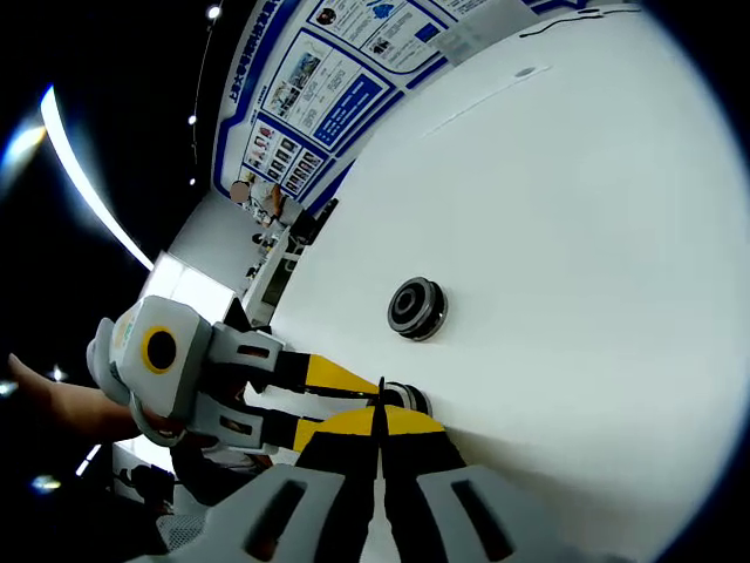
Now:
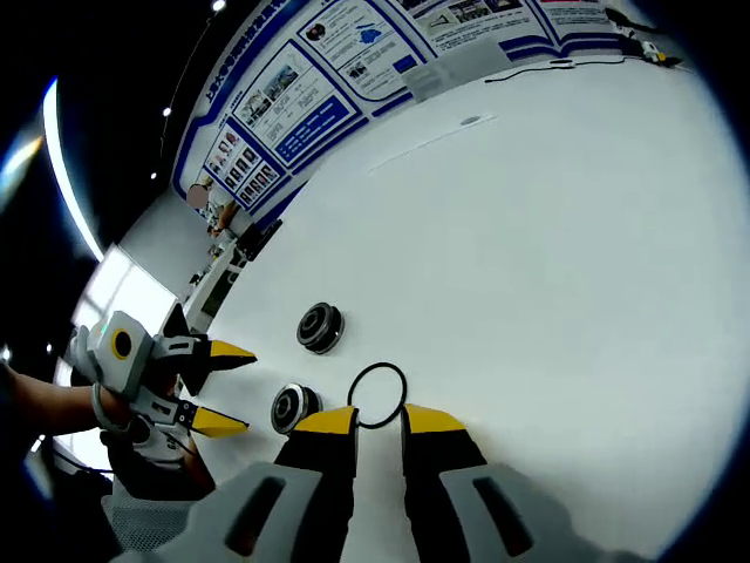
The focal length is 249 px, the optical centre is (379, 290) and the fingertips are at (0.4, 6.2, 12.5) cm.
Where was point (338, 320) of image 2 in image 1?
[440, 299]
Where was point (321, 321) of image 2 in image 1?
[422, 302]
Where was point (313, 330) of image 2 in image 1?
[411, 313]
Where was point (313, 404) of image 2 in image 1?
[421, 404]
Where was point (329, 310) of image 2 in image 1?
[429, 286]
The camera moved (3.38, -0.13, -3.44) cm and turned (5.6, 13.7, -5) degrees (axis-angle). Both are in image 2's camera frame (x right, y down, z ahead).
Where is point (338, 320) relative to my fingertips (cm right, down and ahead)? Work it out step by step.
In image 1: (440, 299)
Lens distortion: small
Without the rotation = (440, 299) rotated by (-5.6, -13.7, 5) degrees = (378, 326)
Disparity in x = 378 − 338 = 40 px
Pixels from centre = 378 − 379 = -1 px
Depth = (focal length × move right − pixels from centre × move ahead) / disparity = (249 × 3.38 − (-1) × (-3.44)) / 40 = (841.62 − 3.44) / 40 = 838.18 / 40 = 21.0 cm
Right of the camera ≈ -3.6 cm
Down from the camera ≈ 2.6 cm
From the fingertips = (right, down, depth) − fingertips = (-3.6, 2.6, 21.0) − (0.4, 6.2, 12.5) = (-4.0, -3.6, 8.5) cm
Between the fingers? no
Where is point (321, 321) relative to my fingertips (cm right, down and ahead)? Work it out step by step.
In image 1: (422, 302)
Lens distortion: small
Without the rotation = (422, 302) rotated by (-5.6, -13.7, 5) degrees = (360, 327)
Disparity in x = 360 − 321 = 39 px
Pixels from centre = 360 − 379 = -19 px
Depth = (focal length × move right − pixels from centre × move ahead) / disparity = (249 × 3.38 − (-19) × (-3.44)) / 39 = (841.62 − 65.36) / 39 = 776.26 / 39 = 19.9 cm
Right of the camera ≈ -4.8 cm
Down from the camera ≈ 2.6 cm
From the fingertips = (right, down, depth) − fingertips = (-4.8, 2.6, 19.9) − (0.4, 6.2, 12.5) = (-5.2, -3.6, 7.4) cm
Between the fingers? no
